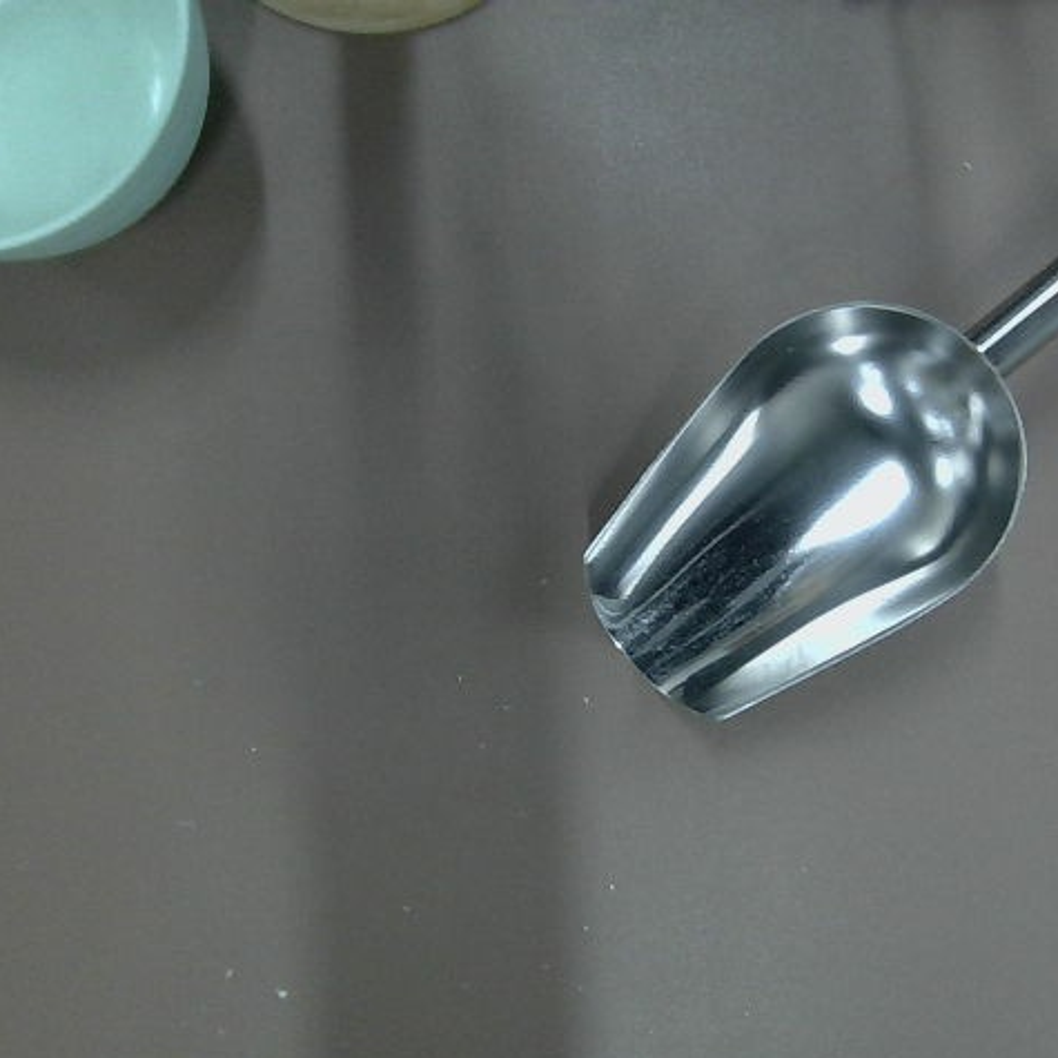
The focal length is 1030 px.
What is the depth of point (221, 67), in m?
0.361
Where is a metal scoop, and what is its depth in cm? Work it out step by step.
Position in the image: (816, 531)
Edges: (843, 307), (1022, 487)
Size in pixels = √((1022 - 843)² + (487 - 307)²) = 254 px
True size ≈ 7.6 cm
Distance from the camera = focal length · true size / size in pixels = 1030 · 7.6 / 254 = 30.8 cm
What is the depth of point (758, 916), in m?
0.345
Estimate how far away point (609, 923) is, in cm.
34.6
